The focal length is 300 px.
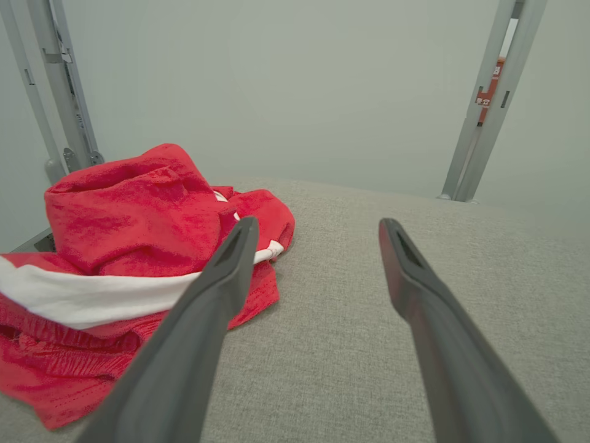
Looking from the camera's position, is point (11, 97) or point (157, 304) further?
point (11, 97)

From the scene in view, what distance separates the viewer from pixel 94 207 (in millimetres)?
216

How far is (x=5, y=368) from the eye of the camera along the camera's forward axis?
199mm

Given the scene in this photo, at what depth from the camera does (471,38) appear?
563mm

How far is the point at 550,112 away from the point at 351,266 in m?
0.628

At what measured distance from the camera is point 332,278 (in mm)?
283

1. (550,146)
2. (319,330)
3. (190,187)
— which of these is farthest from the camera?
(550,146)

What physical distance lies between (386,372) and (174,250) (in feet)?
0.569

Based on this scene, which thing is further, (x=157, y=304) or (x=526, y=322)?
(x=526, y=322)

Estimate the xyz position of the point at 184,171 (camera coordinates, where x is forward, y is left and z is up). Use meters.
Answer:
(0.279, 0.102, 0.046)

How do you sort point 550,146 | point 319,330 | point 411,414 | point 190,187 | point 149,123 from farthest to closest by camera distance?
point 149,123
point 550,146
point 190,187
point 319,330
point 411,414

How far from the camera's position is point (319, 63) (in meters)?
0.647

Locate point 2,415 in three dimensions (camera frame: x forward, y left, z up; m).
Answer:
(0.188, 0.185, -0.123)

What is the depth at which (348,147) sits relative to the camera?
0.730m

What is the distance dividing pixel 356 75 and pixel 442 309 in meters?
0.676

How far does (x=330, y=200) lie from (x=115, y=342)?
0.961 ft

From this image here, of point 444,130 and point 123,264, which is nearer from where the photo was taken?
point 123,264

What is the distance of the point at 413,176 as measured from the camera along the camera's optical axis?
0.733 metres

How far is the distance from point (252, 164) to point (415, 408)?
0.698m

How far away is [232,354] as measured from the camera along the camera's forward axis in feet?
0.728

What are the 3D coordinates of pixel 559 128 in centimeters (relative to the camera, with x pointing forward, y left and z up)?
(59.8, -57.0, 19.9)

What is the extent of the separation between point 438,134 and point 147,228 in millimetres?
661

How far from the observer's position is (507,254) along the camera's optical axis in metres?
0.320
